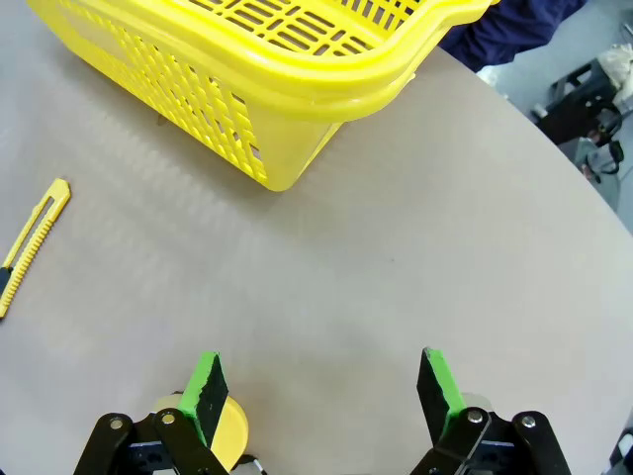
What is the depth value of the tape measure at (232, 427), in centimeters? roughly 21.0 cm
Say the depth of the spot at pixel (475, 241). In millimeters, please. roughly 280 mm
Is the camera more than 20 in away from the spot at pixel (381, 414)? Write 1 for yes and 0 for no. 0
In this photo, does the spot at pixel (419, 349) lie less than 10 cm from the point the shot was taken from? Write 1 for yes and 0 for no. 0
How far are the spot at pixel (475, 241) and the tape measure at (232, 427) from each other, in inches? roughly 9.2 in
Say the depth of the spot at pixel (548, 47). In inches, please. roughly 65.9 in
